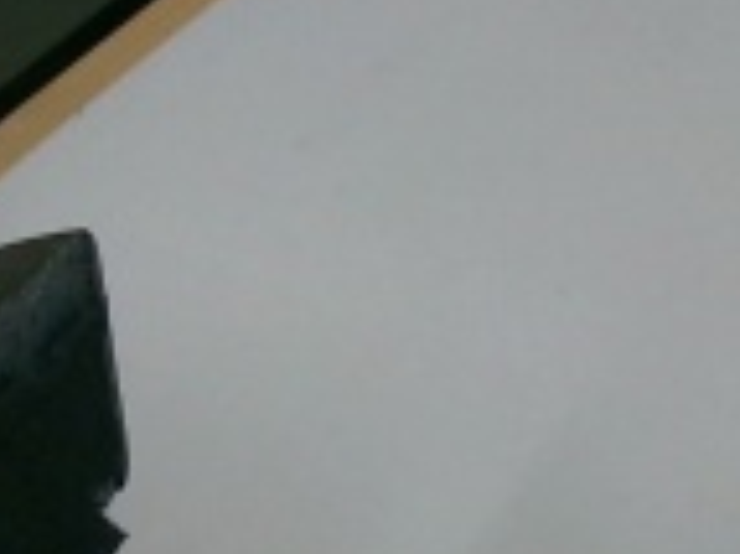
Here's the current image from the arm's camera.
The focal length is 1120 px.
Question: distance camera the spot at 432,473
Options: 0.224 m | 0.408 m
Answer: 0.224 m

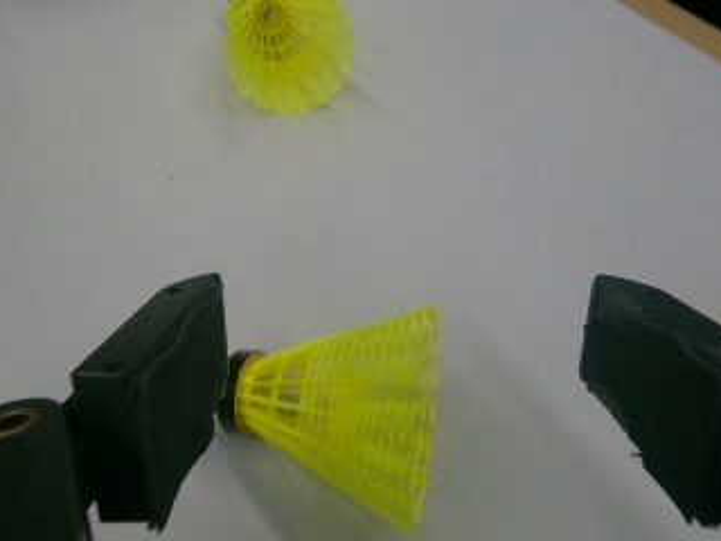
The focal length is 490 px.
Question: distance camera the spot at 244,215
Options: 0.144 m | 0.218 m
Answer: 0.218 m

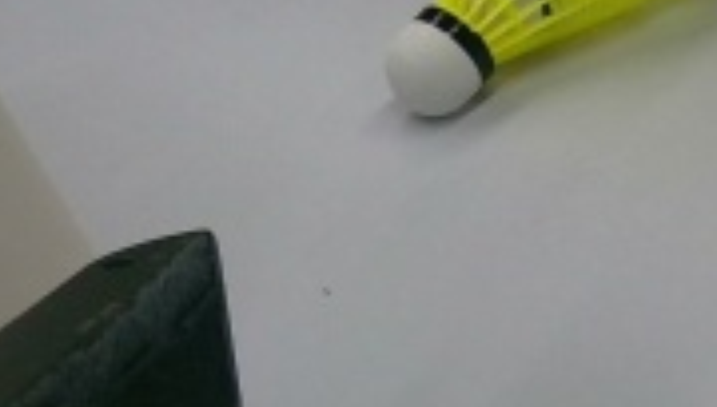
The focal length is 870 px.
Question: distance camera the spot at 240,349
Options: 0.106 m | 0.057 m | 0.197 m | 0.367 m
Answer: 0.197 m

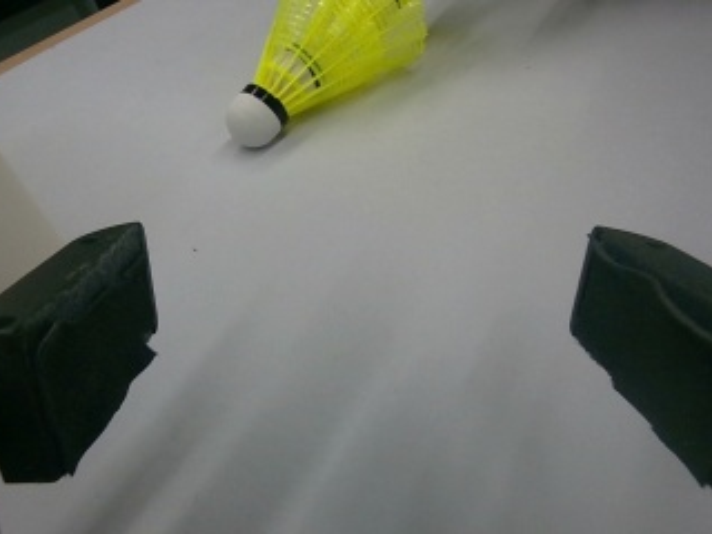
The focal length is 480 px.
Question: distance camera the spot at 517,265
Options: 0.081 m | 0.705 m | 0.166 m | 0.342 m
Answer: 0.166 m

